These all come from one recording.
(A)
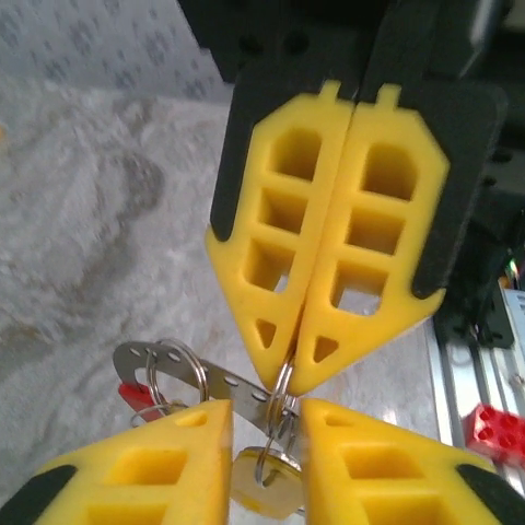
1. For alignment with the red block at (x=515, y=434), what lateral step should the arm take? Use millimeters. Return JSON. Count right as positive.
{"right_mm": 192}
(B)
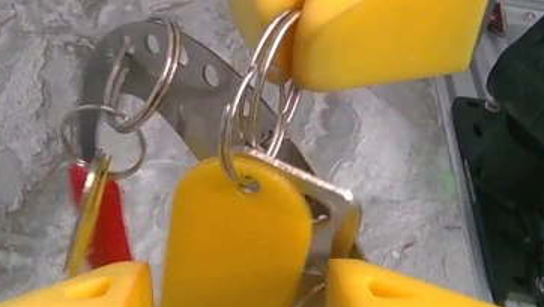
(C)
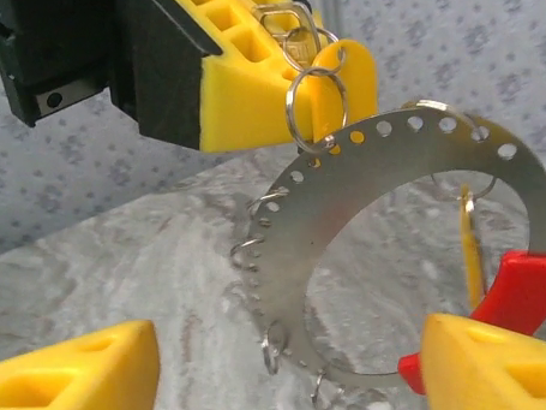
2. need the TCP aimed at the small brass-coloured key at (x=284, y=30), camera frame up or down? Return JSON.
{"estimate": "up"}
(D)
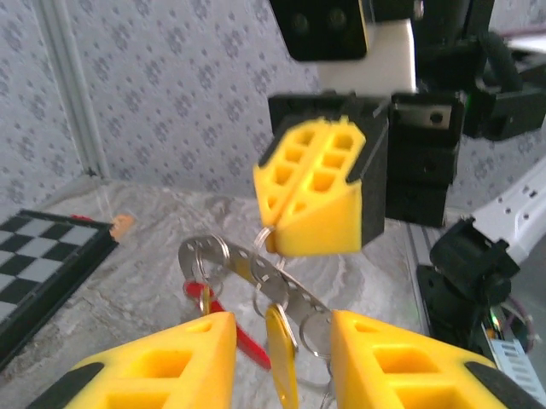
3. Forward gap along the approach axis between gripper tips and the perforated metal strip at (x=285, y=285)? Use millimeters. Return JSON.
{"estimate_mm": 31}
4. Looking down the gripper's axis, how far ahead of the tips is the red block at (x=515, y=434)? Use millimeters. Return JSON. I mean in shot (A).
{"estimate_mm": 167}
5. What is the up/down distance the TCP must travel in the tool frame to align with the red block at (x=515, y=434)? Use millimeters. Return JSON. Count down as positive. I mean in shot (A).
{"down_mm": 184}
